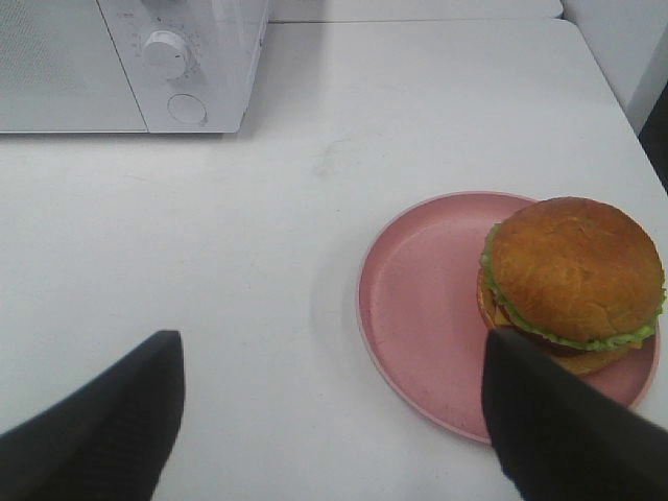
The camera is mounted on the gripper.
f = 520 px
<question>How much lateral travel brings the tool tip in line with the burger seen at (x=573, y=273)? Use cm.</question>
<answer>That's 13.9 centimeters right.</answer>
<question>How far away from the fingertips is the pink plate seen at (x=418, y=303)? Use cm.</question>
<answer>Something like 28.4 centimeters.</answer>
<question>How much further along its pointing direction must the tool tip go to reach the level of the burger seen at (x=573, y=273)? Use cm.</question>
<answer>Looks like 16.6 centimeters.</answer>
